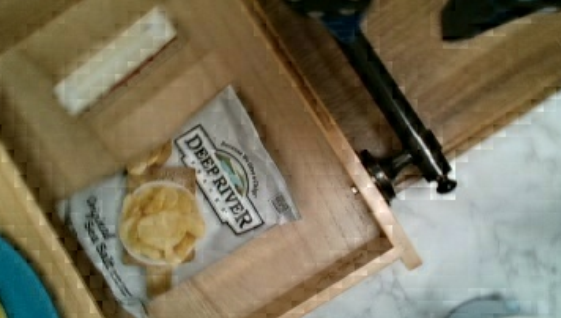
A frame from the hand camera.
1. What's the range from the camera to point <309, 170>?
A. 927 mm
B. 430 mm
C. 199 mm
B
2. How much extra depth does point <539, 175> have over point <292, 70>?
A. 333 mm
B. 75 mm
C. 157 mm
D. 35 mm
B
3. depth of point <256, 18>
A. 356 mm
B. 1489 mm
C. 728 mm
A
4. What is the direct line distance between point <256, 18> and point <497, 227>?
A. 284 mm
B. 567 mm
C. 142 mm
A
